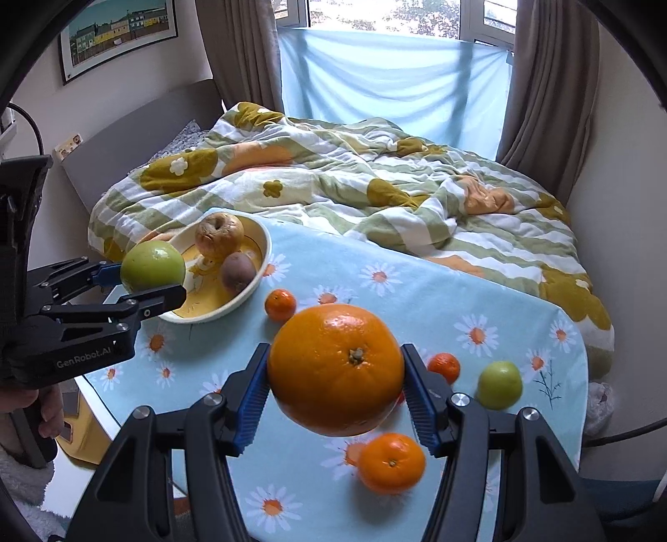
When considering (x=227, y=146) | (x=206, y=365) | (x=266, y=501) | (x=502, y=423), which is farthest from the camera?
(x=227, y=146)

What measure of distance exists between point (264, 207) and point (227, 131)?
0.559 meters

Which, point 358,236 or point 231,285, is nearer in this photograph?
point 231,285

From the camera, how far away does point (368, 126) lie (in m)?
1.058

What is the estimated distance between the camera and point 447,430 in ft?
0.208

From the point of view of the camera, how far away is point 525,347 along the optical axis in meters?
0.255

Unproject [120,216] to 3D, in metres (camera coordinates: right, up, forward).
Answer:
(-0.830, 0.267, 0.711)

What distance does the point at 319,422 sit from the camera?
0.085m

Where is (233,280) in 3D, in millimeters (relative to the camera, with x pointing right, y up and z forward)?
(-121, 5, 292)

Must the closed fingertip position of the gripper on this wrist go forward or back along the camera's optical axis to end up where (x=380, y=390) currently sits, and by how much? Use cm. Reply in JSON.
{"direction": "back", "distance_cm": 4.2}

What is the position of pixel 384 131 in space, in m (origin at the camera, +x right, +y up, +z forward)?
(0.234, 0.711, 1.016)

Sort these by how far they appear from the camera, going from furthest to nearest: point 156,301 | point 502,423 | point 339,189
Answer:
point 339,189 → point 156,301 → point 502,423

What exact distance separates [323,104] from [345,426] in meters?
1.673

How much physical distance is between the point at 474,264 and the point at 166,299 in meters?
0.603

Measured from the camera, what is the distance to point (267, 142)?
81.8 centimetres

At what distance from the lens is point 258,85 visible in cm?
112.3

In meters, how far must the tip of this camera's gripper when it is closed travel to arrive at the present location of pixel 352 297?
0.191

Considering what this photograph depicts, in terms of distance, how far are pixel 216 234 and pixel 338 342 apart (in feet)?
0.928

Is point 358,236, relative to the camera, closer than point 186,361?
No

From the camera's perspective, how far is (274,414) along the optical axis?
0.233m

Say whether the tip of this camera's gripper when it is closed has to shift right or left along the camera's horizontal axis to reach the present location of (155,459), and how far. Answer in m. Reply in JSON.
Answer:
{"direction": "left", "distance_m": 0.053}

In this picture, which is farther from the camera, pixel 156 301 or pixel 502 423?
pixel 156 301

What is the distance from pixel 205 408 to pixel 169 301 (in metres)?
0.115

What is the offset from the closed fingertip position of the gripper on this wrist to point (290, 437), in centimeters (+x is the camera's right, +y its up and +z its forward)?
(-4.4, -11.3, 8.9)

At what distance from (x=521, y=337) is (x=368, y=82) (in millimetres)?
1462

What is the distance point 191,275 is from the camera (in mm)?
343

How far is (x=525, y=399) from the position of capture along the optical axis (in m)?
0.216
